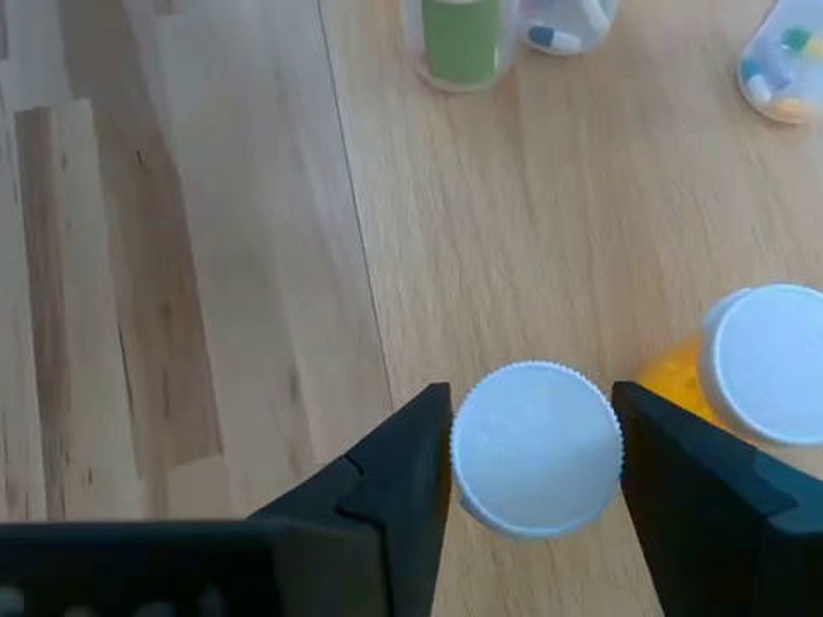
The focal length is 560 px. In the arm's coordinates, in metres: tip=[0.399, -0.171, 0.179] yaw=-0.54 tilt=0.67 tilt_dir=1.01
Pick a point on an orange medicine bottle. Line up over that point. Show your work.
Orange medicine bottle: at (535, 449)
Going straight down, the gripper lands at: (540, 403)
Error right in the image ≈ -0.003 m
Error up in the image ≈ -0.010 m
Image right, in the arm's axes = (cos(yaw), sin(yaw)) = (cos(-0.54), sin(-0.54)) = (0.858, -0.514)
Image up, in the arm's axes = (-sin(yaw), cos(yaw)) = (0.514, 0.858)
Move = error right * image right + error up * image up = -0.003 * (0.858, -0.514) + (-0.010) * (0.514, 0.858) = (-0.008, -0.007) m
Goal = tip + move = (0.399, -0.171) + (-0.008, -0.007) = (0.391, -0.178) m
Distance to move = sqrt((-0.008)^2 + (-0.007)^2) = 0.011 m
Lined up before the move (within 0.02 m)? 0.011 < 0.02, so yes
